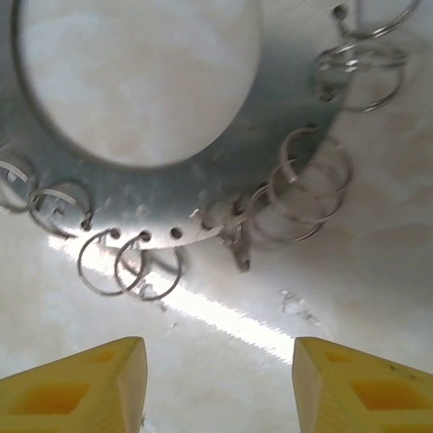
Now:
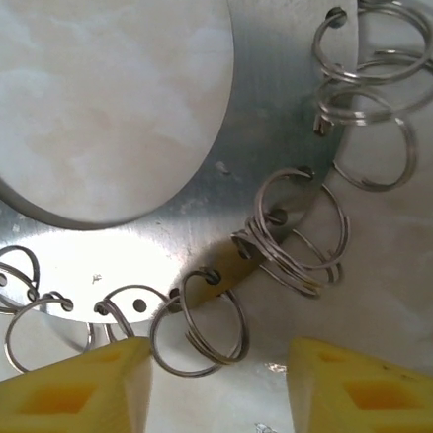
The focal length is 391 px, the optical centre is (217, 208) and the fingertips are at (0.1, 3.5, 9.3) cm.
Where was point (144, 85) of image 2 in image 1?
[180, 20]
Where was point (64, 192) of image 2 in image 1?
[113, 115]
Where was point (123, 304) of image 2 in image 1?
[162, 233]
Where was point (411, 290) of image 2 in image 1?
[396, 166]
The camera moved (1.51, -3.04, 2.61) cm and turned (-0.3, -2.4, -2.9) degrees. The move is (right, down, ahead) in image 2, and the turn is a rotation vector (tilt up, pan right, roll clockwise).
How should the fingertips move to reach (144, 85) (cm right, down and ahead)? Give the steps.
Match in image 1: (180, 20)
Lens distortion: small
Without the rotation = (180, 20) rotated by (0.3, 2.4, 2.9) degrees = (206, 17)
Parallax in y = 17 − 85 = -68 px
Pixels from centre = 17 − 208 = -191 px
Depth = (focal length × move down − pixels from centre × move ahead) / parallax = (391 × (-3.04) − (-191) × 2.61) / (-68) = (-1188.64 − (-498.51)) / (-68) = -690.13 / (-68) = 10.1 cm
Right of the camera = (x − centre x) × depth / focal length = (144 − 217) × 10.1 / 391 = -1.9 cm
Down from the camera = (y − centre y) × depth / focal length = (85 − 208) × 10.1 / 391 = -3.2 cm
From the fingertips = (right, down, depth) − fingertips = (-1.9, -3.2, 10.1) − (0.1, 3.5, 9.3) = (-2.0, -6.7, 0.8) cm
Would the fingertips close on that exact spot? no
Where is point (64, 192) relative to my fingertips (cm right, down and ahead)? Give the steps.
Match in image 1: (113, 115)
Lens distortion: small
Without the rotation = (113, 115) rotated by (0.3, 2.4, 2.9) degrees = (135, 109)
Parallax in y = 109 − 192 = -83 px
Pixels from centre = 109 − 208 = -99 px
Depth = (focal length × move down − pixels from centre × move ahead) / parallax = (391 × (-3.04) − (-99) × 2.61) / (-83) = (-1188.64 − (-258.39)) / (-83) = -930.25 / (-83) = 11.2 cm
Right of the camera = (x − centre x) × depth / focal length = (64 − 217) × 11.2 / 391 = -4.4 cm
Down from the camera = (y − centre y) × depth / focal length = (192 − 208) × 11.2 / 391 = -0.5 cm
From the fingertips = (right, down, depth) − fingertips = (-4.4, -0.5, 11.2) − (0.1, 3.5, 9.3) = (-4.5, -4.0, 1.9) cm
Would the fingertips close on that exact spot? no
